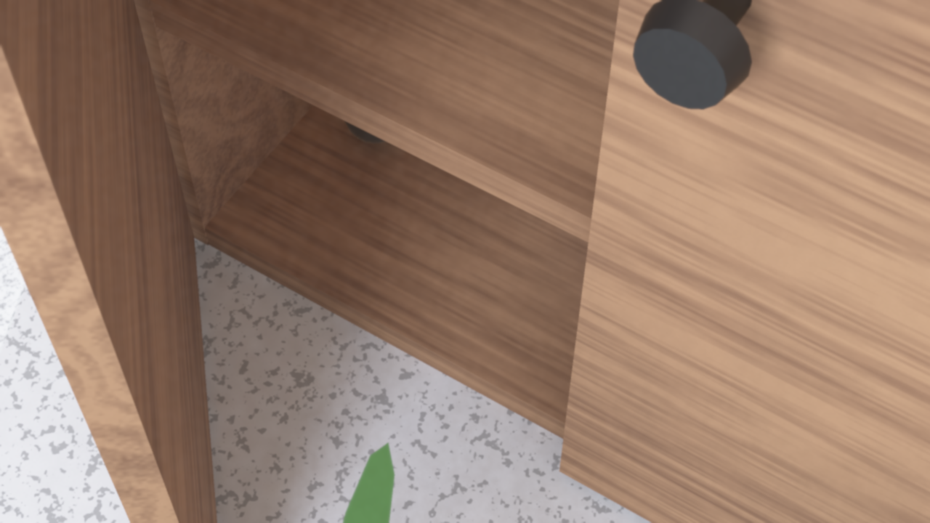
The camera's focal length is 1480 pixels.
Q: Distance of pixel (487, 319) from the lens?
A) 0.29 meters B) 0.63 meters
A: B
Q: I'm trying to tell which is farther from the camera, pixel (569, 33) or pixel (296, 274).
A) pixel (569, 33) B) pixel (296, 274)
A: B
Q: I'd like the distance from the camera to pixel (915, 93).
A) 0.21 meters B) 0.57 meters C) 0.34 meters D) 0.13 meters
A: C
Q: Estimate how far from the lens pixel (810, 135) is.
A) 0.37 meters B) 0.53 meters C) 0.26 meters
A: A
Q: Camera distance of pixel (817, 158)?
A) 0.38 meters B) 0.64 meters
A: A
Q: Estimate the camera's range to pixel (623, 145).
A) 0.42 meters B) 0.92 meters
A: A
